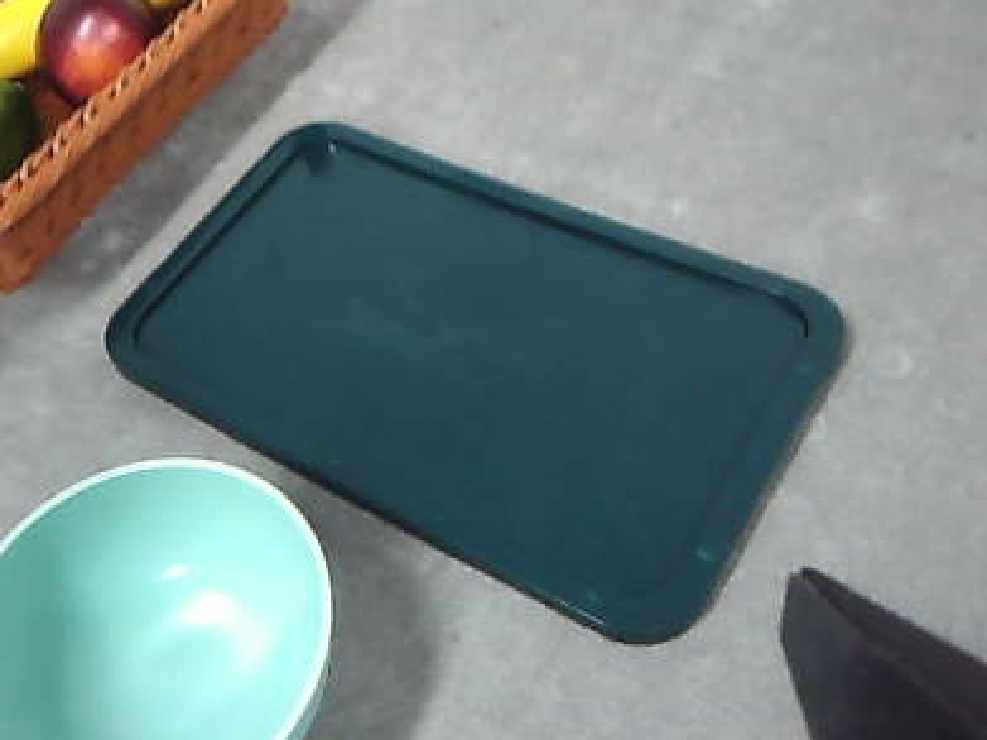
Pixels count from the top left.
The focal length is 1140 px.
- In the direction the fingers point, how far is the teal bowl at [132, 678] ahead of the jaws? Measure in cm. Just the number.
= 21.5
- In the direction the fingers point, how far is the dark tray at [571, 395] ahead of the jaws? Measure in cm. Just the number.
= 28.7
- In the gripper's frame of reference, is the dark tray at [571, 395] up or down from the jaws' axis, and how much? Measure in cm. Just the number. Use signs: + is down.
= +10.4
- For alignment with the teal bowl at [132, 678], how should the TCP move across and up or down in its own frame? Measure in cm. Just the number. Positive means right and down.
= [-7.9, +17.7]
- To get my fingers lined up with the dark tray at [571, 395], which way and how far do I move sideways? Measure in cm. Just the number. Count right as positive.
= +7.8
